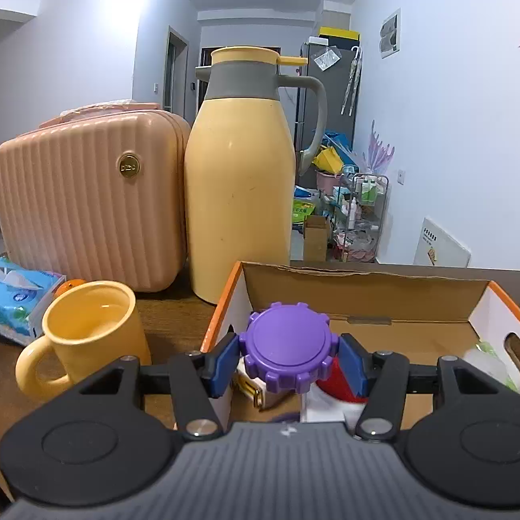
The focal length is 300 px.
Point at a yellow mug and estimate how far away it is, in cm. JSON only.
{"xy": [92, 325], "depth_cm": 25.8}
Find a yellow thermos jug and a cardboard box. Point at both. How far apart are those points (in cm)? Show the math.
Yellow thermos jug: at (239, 156), depth ≈ 30.1 cm
Cardboard box: at (316, 230), depth ≈ 206.2 cm
Offset across the image ≈ 27.4 cm
Depth offset = 206.2 − 30.1 = 176.1 cm
Total distance = √(offset across the image² + depth offset²) = √(27.4² + 176.1²) = 178.2 cm
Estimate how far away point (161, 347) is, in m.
0.30
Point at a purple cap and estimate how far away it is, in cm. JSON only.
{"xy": [287, 343], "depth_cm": 14.1}
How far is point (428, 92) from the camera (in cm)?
126.1
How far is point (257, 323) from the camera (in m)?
0.15
